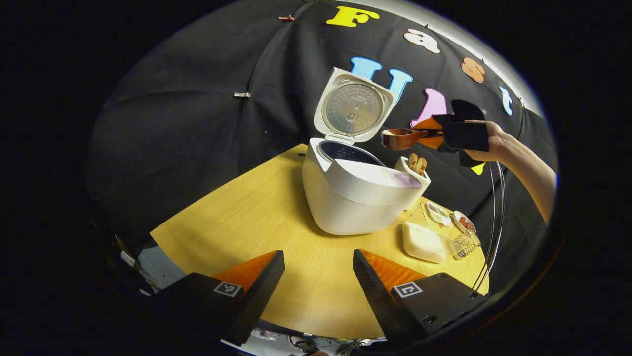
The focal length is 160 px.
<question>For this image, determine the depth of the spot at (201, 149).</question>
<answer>around 24.0 in</answer>
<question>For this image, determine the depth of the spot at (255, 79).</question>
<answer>around 24.8 in</answer>
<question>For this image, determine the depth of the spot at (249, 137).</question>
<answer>around 31.1 in</answer>
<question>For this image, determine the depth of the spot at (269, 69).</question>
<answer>around 24.5 in</answer>
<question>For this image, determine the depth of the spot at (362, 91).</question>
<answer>around 15.2 in</answer>
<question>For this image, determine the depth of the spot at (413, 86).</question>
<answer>around 21.7 in</answer>
